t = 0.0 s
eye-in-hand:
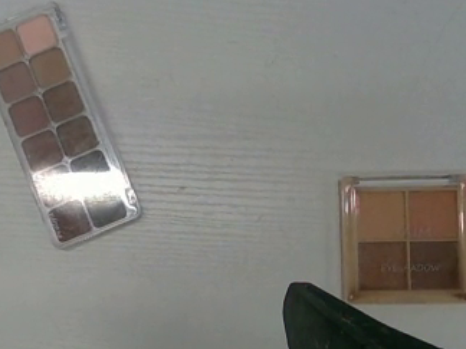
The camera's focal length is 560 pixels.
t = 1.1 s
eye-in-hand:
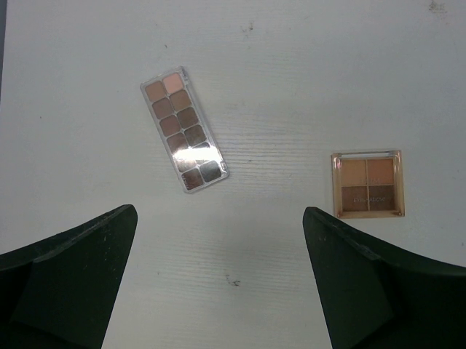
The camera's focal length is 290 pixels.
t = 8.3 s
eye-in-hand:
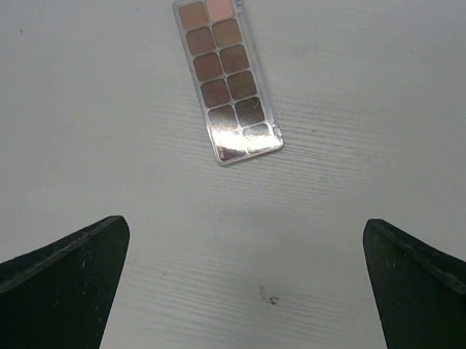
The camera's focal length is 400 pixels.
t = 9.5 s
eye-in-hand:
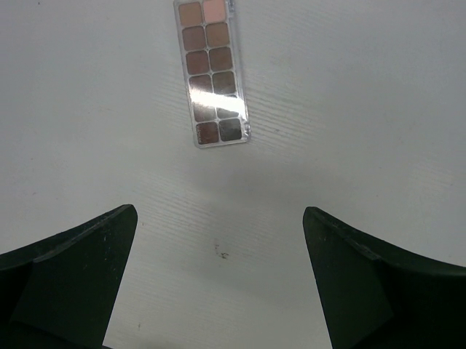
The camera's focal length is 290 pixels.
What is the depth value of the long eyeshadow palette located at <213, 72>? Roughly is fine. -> 25 cm, roughly.
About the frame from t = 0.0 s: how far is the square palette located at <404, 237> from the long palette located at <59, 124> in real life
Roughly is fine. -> Estimated: 19 cm.
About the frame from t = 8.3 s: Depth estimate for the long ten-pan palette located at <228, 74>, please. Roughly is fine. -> About 30 cm from the camera.
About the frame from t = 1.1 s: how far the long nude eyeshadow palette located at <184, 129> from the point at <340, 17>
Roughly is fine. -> About 20 cm.
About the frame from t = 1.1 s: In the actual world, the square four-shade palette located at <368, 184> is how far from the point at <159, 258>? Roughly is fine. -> Roughly 23 cm in a straight line.
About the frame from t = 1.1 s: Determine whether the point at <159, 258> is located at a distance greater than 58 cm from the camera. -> No.
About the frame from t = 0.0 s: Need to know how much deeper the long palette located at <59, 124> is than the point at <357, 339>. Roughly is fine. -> It's 20 cm farther away.
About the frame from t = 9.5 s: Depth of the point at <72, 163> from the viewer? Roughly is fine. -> I'd say 27 cm.
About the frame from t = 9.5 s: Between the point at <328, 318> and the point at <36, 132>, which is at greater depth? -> Probably the point at <36, 132>.
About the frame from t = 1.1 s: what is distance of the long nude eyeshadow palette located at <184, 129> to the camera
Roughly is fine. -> About 30 cm.
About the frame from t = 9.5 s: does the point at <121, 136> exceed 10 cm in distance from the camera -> Yes.
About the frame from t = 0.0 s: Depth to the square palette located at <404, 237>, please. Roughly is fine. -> Maybe 31 cm.
